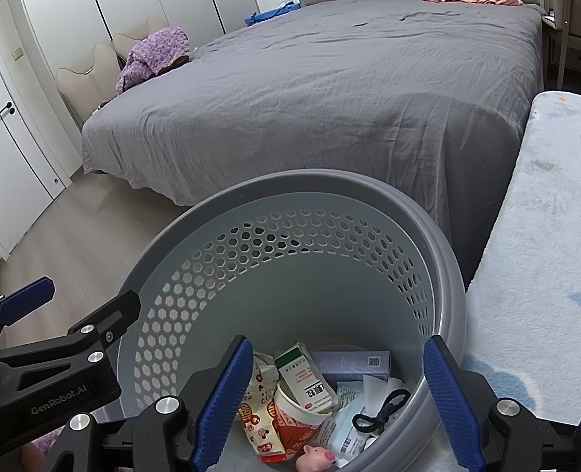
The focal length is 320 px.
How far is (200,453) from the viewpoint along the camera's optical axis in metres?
0.062

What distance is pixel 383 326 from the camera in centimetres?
32.4

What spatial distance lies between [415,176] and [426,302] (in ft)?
0.564

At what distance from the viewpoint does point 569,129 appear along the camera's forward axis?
0.810 feet

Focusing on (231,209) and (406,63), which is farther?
(406,63)

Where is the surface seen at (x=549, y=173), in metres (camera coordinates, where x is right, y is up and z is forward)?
(0.223, 0.063, 0.211)

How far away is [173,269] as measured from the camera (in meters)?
0.288

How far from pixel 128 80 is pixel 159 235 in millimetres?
1510

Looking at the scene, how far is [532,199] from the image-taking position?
0.647 feet

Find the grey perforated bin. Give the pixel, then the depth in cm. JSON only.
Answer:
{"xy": [285, 247], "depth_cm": 32.3}

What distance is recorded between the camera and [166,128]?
25.65 inches

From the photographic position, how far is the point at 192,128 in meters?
0.572

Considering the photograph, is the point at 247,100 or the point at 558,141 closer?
the point at 558,141

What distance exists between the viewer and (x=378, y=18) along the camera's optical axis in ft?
2.937

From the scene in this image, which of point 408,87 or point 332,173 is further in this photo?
point 408,87

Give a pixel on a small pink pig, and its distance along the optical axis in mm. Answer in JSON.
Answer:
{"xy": [314, 459], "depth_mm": 289}

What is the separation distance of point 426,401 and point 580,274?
0.463 feet

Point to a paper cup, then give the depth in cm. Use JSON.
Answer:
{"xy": [298, 421], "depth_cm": 29.8}

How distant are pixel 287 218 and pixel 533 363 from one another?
23.4 centimetres

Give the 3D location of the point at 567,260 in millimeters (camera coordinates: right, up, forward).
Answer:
(181, -11, 153)
